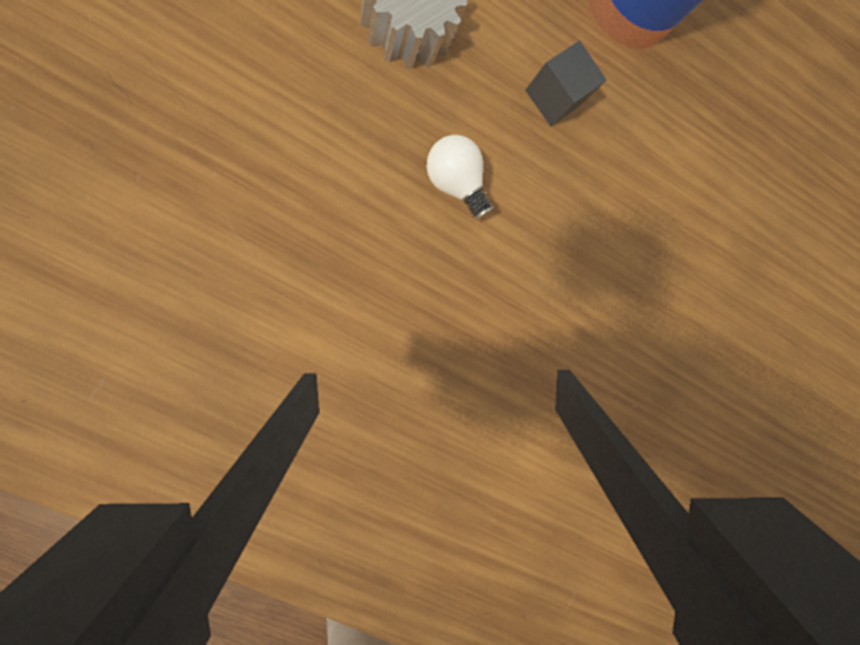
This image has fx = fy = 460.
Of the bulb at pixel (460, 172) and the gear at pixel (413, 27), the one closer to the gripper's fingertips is the bulb.
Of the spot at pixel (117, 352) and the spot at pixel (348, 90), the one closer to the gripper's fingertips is the spot at pixel (117, 352).
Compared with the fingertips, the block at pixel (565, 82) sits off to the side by 0.065 m to the right.
